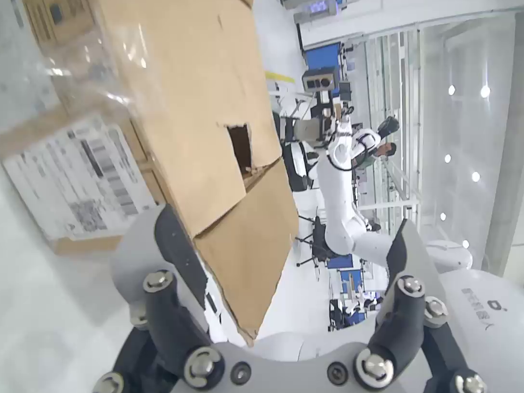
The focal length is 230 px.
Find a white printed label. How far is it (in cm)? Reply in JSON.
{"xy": [78, 180], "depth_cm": 15.5}
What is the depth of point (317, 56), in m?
5.939
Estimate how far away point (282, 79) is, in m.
3.888
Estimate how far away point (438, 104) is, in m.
6.813
